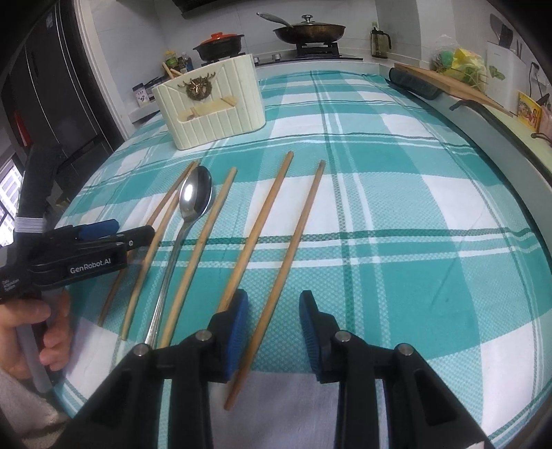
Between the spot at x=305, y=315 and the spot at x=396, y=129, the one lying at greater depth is the spot at x=396, y=129.
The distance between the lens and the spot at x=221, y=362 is 6.4 centimetres.
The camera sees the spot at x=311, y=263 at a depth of 14.3 centimetres.
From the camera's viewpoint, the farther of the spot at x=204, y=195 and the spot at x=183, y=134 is the spot at x=183, y=134.
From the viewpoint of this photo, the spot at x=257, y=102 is 27.0 centimetres away.
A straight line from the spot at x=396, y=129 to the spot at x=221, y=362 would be 34.0 centimetres long.
